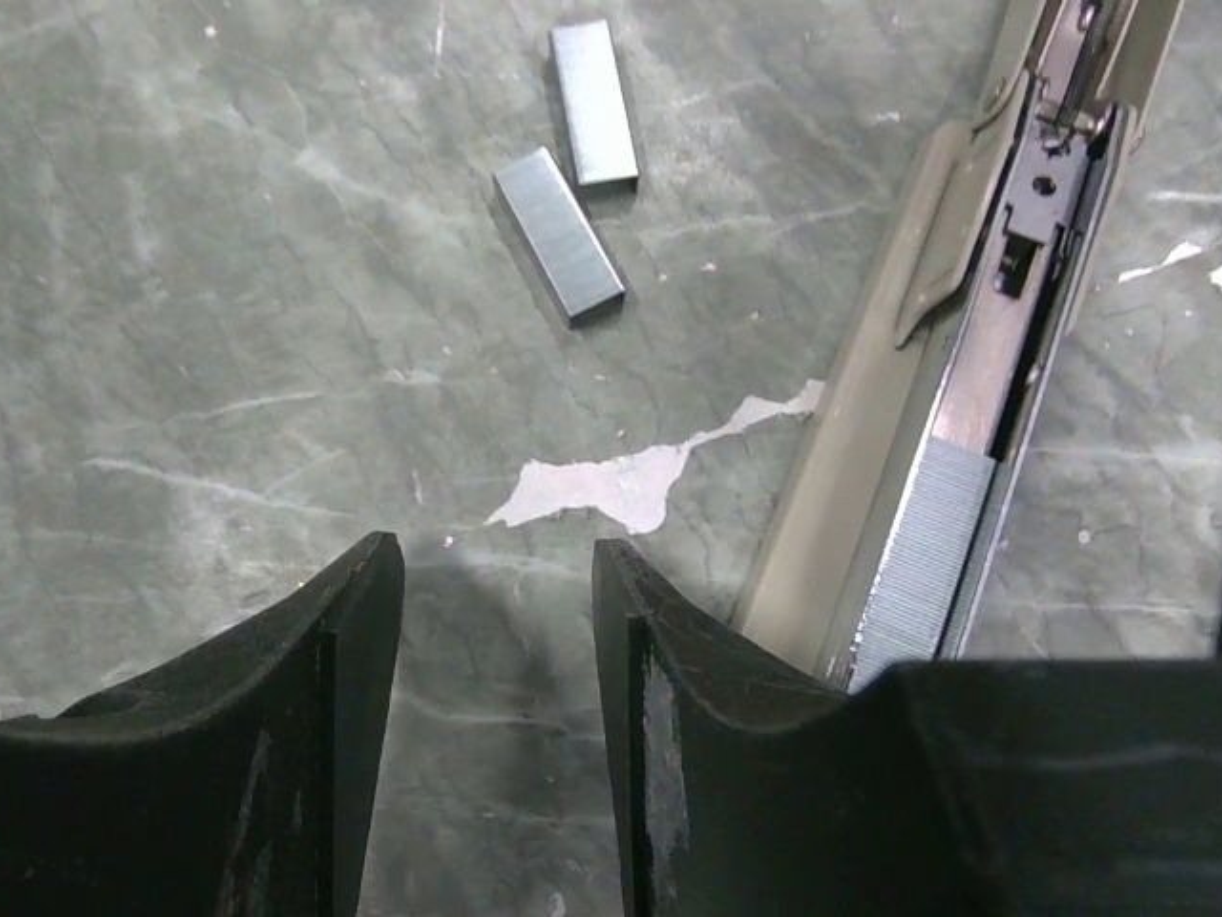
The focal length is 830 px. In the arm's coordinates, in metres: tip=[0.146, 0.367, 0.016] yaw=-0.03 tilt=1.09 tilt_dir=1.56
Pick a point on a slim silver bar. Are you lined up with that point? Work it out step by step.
Slim silver bar: pixel (571, 262)
Spot straight below the gripper: (500, 562)
Gap right in the picture ≈ 0.014 m
Gap up in the picture ≈ 0.056 m
Picture right, in the arm's axes = (cos(yaw), sin(yaw)) = (cos(-0.03), sin(-0.03)) = (1.000, -0.030)
Picture up, in the arm's axes = (-sin(yaw), cos(yaw)) = (0.030, 1.000)
Move = gap right · picture right + gap up · picture up = 0.014 · (1.000, -0.030) + 0.056 · (0.030, 1.000) = (0.016, 0.056) m
New position = tip + move = (0.146, 0.367) + (0.016, 0.056) = (0.162, 0.423) m
Length of the move = √(0.016² + 0.056²) = 0.058 m
Lined up (within 0.02 m)? 0.058 ≥ 0.02, so no
